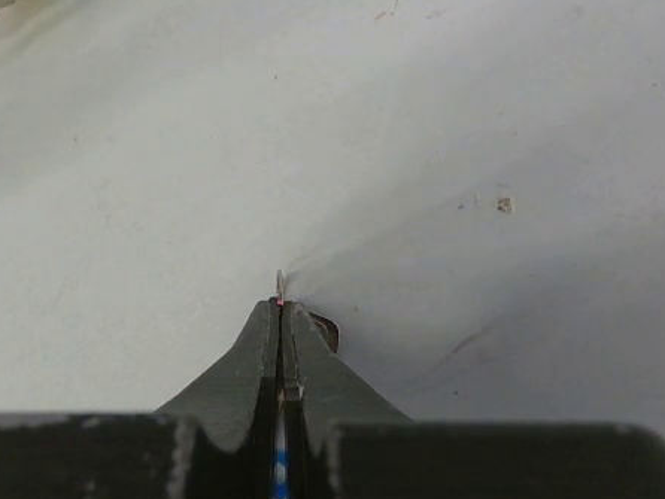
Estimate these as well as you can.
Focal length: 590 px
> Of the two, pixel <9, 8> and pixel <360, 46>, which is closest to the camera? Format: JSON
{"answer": "pixel <360, 46>"}
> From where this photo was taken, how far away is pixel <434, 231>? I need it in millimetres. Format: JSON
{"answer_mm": 150}
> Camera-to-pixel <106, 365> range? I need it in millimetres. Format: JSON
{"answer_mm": 157}
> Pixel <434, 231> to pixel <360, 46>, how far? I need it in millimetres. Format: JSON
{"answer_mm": 56}
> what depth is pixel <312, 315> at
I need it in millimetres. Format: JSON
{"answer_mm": 147}
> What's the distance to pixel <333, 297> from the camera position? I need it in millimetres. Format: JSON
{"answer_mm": 150}
